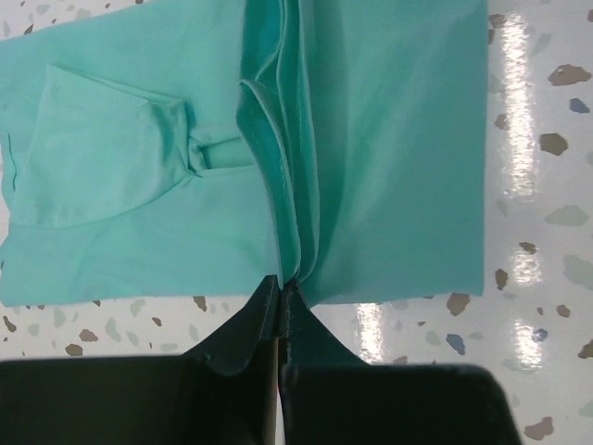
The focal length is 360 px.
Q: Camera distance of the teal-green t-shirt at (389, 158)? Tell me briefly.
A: 8.9in.
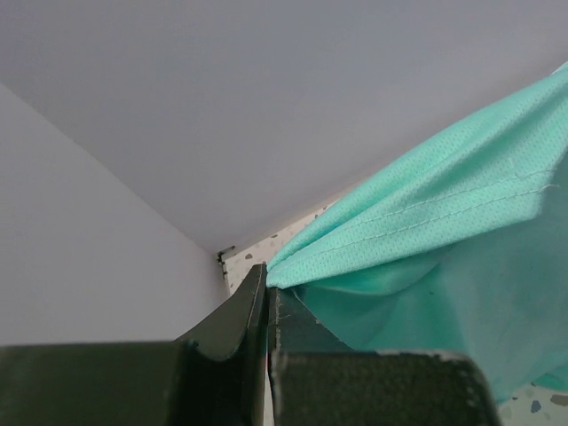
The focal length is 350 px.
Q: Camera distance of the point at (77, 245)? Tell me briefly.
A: 18.8in.
